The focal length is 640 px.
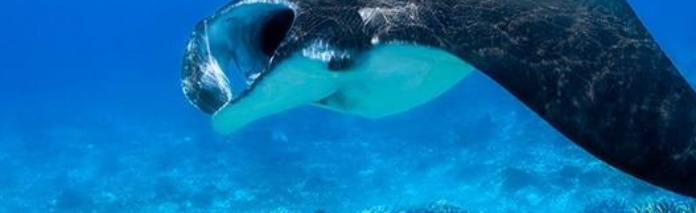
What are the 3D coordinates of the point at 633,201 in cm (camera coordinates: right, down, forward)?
(599, 200, 1424)

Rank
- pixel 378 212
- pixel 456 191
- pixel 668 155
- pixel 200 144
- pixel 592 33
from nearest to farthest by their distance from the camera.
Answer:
pixel 668 155 → pixel 592 33 → pixel 378 212 → pixel 456 191 → pixel 200 144

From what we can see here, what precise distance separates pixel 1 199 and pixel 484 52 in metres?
23.8

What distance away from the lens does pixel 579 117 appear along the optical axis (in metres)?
2.43

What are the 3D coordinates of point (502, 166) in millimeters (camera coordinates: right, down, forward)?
(4642, 1793, 20049)

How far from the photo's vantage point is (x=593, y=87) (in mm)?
2520

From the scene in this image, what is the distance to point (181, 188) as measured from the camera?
69.1 feet

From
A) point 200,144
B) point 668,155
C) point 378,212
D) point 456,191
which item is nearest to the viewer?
point 668,155

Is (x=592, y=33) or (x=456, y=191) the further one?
(x=456, y=191)

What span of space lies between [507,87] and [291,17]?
83.2 inches

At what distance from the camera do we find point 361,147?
23189mm

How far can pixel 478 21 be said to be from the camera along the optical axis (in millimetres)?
2866

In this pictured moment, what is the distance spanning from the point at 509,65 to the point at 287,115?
77.4ft

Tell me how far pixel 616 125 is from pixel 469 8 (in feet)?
2.98

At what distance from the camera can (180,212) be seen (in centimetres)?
1928

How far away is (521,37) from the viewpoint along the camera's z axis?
2.77 metres

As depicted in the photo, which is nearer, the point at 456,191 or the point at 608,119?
the point at 608,119

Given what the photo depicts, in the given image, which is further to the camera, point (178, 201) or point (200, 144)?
point (200, 144)

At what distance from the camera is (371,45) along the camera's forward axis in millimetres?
2995

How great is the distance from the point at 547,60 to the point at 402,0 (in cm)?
79

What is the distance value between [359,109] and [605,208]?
1121 cm

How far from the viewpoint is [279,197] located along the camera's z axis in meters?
19.5

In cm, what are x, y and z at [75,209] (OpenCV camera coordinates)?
(-890, 338, 2039)
